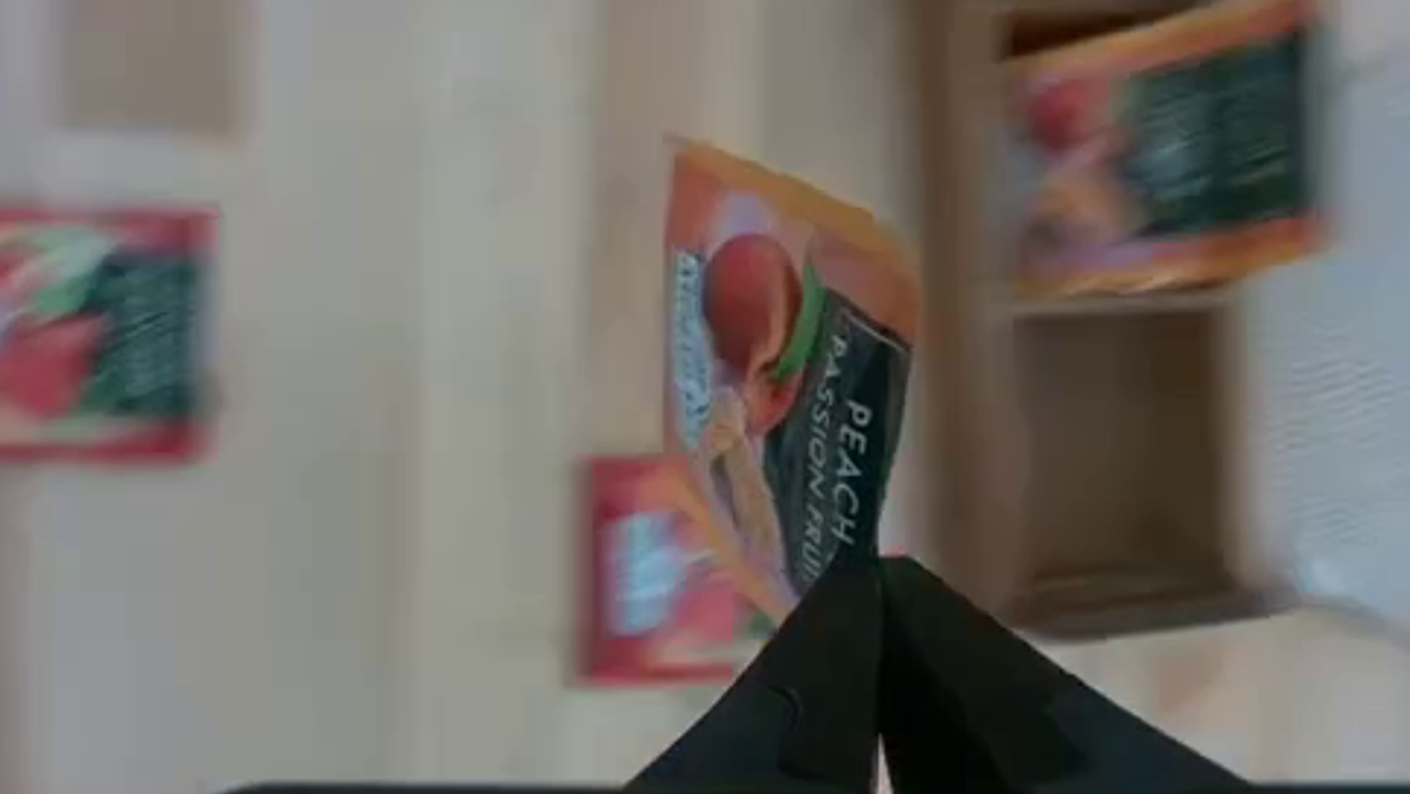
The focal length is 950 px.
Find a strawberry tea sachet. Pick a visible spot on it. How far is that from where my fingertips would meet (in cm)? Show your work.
Where the fingertips would meet: pixel (872, 586), depth ≈ 10.9 cm
Strawberry tea sachet: pixel (42, 299), depth ≈ 23.4 cm
Ahead = object depth - fingertip depth = 23.4 - 10.9 = 12.5 cm
Right of the fingertips ≈ -19.5 cm
Down from the fingertips ≈ -5.0 cm
Total distance = √(ahead² + right² + down²) = √(12.5² + (-19.5)² + (-5.0)²) = 23.7 cm
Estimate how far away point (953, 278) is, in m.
0.255
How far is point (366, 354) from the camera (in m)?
0.253
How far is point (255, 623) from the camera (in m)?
0.249
